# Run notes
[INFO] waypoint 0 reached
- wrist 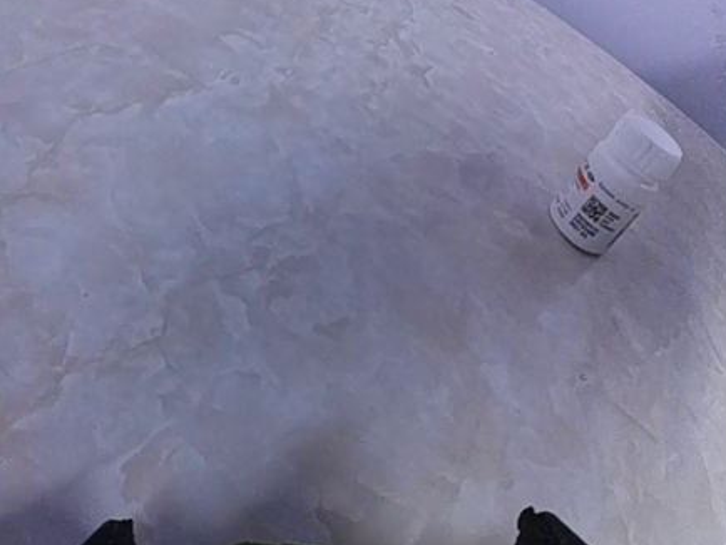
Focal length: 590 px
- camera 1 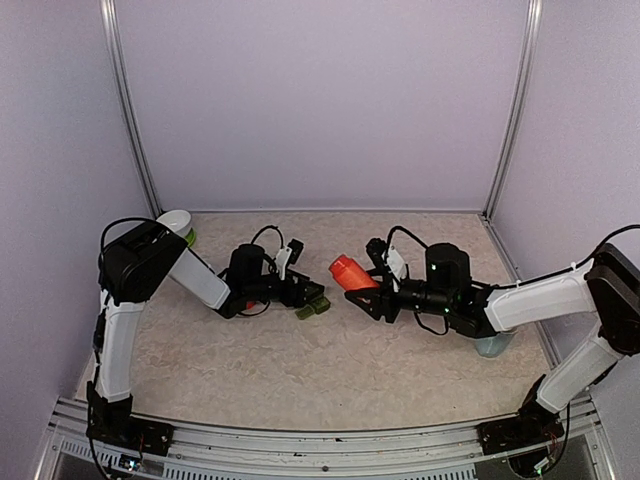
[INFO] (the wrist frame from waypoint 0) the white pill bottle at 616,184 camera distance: 22 cm
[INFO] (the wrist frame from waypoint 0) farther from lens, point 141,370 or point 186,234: point 186,234
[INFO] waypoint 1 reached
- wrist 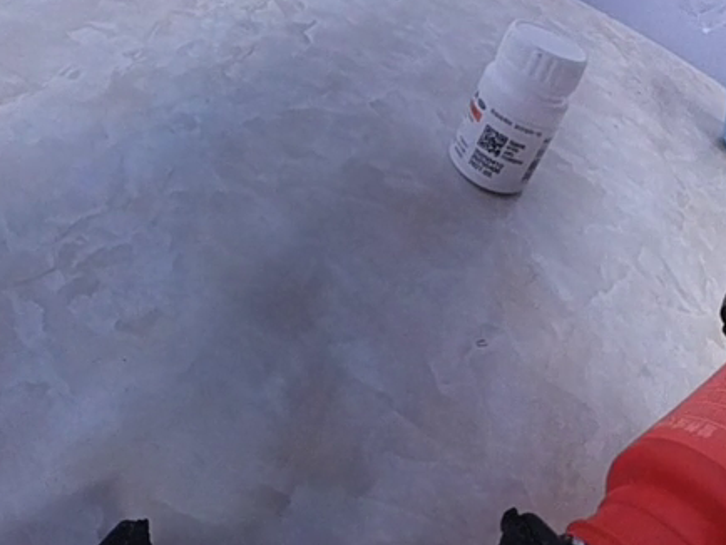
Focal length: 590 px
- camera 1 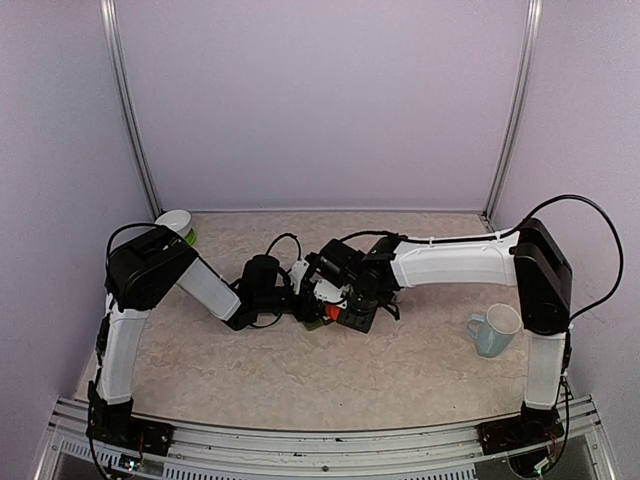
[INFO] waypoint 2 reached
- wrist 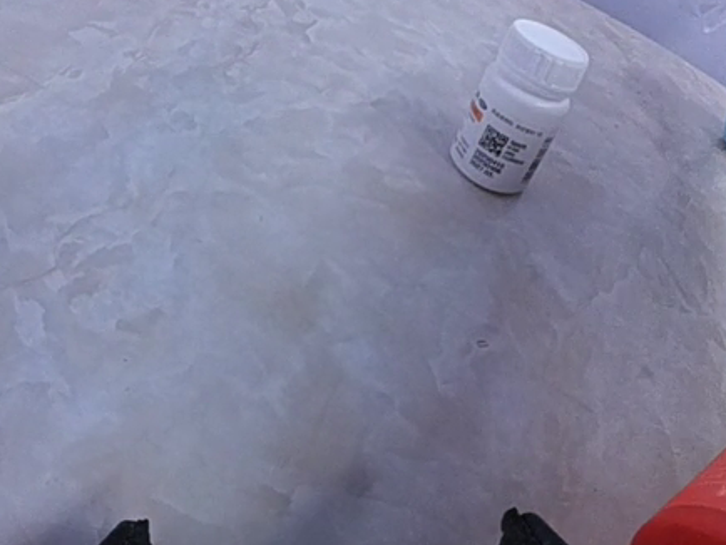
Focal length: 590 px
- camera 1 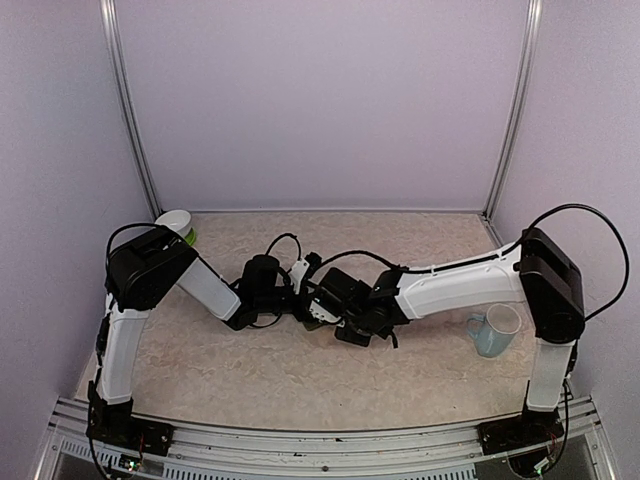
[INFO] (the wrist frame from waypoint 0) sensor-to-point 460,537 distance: 14 cm
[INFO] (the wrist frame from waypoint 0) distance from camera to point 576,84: 40 cm
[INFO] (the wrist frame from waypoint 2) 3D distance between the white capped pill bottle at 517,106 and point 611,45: 28 cm
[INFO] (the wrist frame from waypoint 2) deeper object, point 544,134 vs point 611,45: point 611,45
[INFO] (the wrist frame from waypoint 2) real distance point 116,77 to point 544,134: 16 cm
